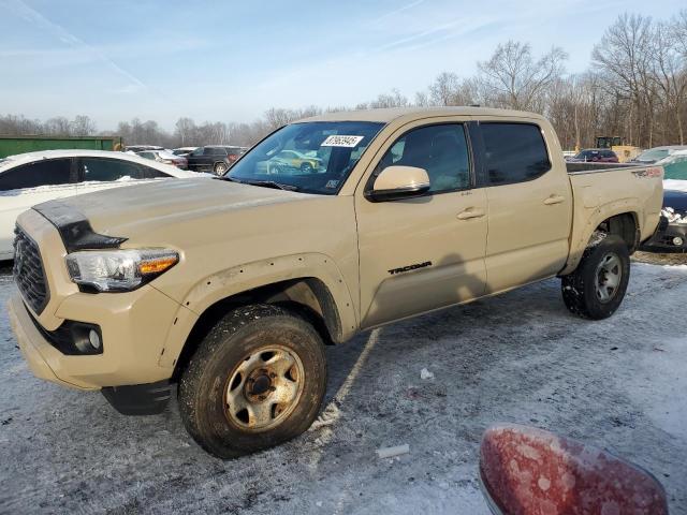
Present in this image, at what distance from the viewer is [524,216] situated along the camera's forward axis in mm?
4258

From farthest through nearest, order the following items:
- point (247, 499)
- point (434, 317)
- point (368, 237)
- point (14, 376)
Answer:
point (434, 317) → point (14, 376) → point (368, 237) → point (247, 499)

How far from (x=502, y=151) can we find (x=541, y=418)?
2048mm

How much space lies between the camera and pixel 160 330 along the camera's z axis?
103 inches

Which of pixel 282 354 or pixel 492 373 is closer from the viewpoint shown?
pixel 282 354

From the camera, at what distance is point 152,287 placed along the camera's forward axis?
2.55 meters

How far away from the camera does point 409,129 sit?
3703mm

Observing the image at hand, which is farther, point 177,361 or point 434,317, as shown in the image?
point 434,317

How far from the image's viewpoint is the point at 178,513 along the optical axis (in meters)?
2.58

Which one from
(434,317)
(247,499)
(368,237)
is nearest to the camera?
(247,499)

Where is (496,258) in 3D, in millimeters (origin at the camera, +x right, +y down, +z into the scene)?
(1169, 4, 4145)

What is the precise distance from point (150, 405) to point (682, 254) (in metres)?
8.41

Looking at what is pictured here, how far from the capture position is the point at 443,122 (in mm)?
3938

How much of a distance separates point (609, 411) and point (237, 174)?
10.2ft

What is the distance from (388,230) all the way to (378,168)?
402mm

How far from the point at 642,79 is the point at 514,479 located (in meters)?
75.1

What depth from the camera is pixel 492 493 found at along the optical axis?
1.41m

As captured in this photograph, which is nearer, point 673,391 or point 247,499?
point 247,499

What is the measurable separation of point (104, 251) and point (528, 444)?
6.69 ft

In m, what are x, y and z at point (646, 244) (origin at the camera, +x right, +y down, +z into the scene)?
(3.20, -0.14, 5.73)

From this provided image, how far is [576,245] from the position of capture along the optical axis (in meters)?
4.77

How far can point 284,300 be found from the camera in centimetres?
331

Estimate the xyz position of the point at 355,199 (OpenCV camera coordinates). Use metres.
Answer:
(0.07, -0.36, 3.29)
